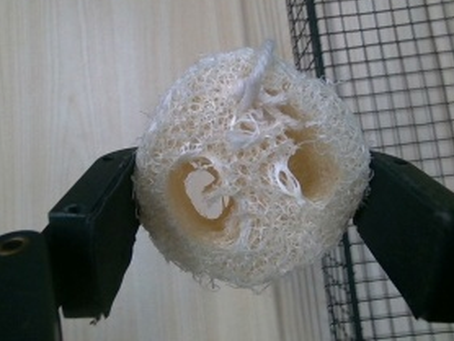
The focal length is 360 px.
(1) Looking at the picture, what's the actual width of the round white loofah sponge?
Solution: 5.3 centimeters
